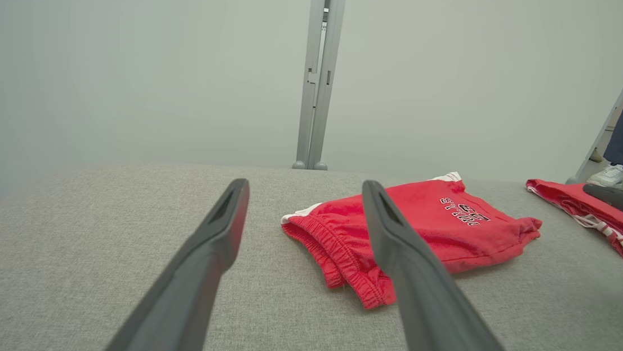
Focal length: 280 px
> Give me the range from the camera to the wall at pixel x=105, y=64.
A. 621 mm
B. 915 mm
A. 621 mm
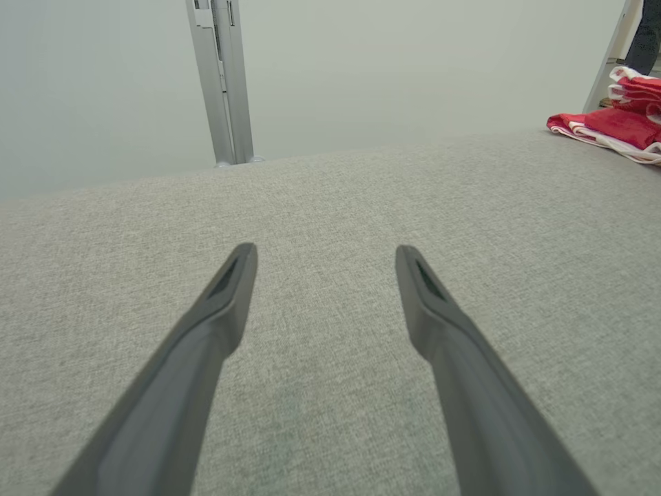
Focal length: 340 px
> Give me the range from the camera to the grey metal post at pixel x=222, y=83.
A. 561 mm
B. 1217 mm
A. 561 mm
